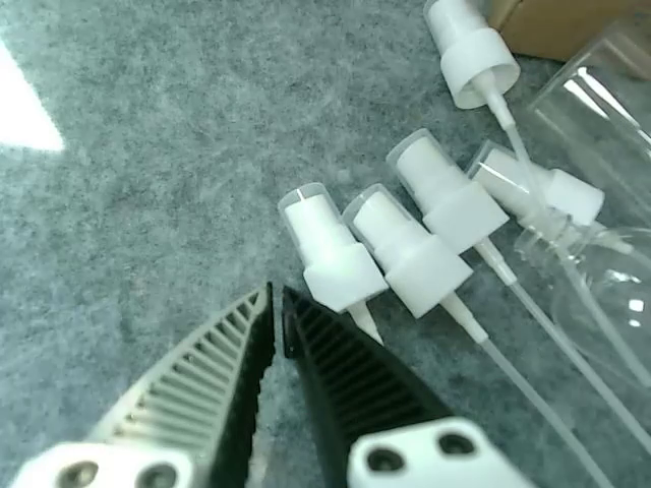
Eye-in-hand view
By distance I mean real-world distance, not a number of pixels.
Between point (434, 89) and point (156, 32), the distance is 10.0 cm.
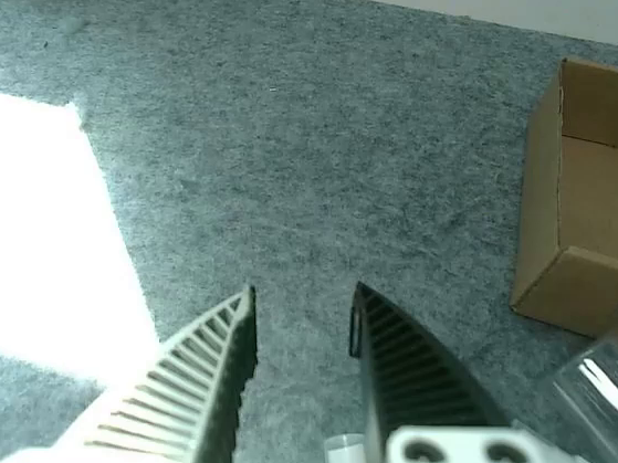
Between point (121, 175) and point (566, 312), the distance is 23.7 cm.
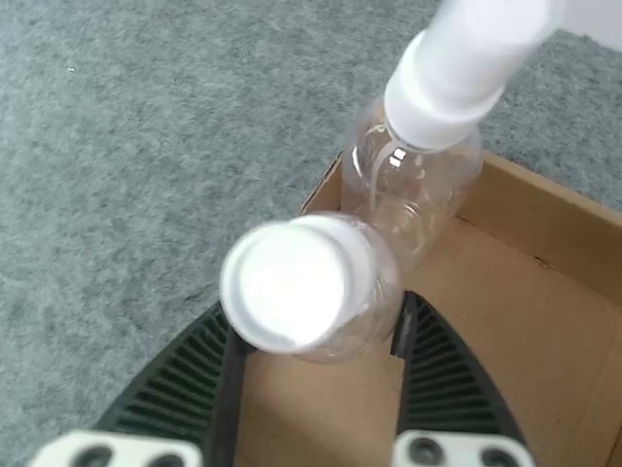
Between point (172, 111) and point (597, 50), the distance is 27.5 cm.
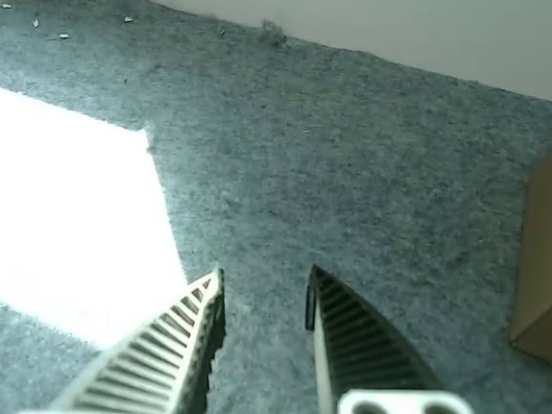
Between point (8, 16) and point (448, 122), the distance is 39.5 cm.
